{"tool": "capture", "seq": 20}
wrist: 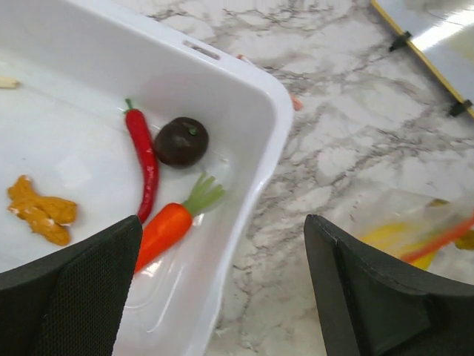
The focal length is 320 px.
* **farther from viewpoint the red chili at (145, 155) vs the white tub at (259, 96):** the red chili
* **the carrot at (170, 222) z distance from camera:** 36.2 cm
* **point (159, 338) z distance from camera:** 35.6 cm
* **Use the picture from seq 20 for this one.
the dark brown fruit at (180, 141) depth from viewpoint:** 37.1 cm
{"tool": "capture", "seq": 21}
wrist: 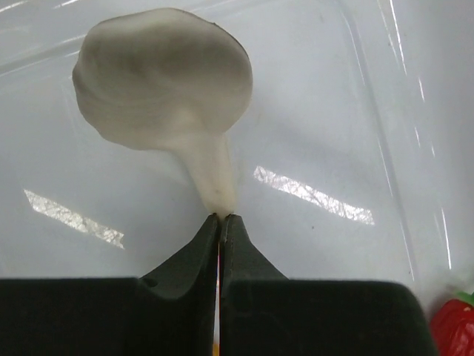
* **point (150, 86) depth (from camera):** 11.7 cm
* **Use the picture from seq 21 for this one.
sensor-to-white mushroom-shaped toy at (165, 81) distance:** 11.7 cm
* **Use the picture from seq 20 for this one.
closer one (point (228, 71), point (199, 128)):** point (228, 71)
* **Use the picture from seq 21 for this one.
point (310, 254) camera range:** 16.7 cm
